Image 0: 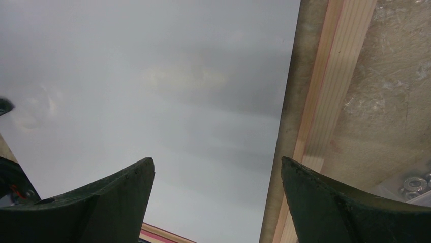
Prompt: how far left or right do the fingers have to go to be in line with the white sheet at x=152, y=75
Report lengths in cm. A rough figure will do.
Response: In the left-right direction, the white sheet at x=152, y=75 is displaced from the claw by 6 centimeters left.

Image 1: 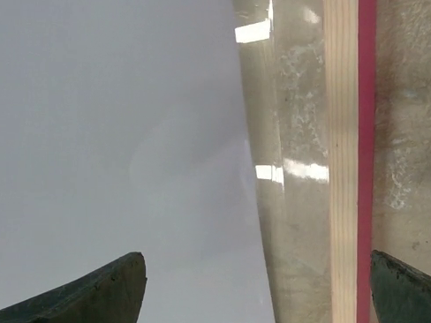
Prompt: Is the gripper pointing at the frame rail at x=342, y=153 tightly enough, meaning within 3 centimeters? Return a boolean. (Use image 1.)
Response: False

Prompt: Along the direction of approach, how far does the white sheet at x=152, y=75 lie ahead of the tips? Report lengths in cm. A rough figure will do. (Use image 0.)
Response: Only counting the approach direction, the white sheet at x=152, y=75 is forward of the fingertip plane by 8 centimeters.

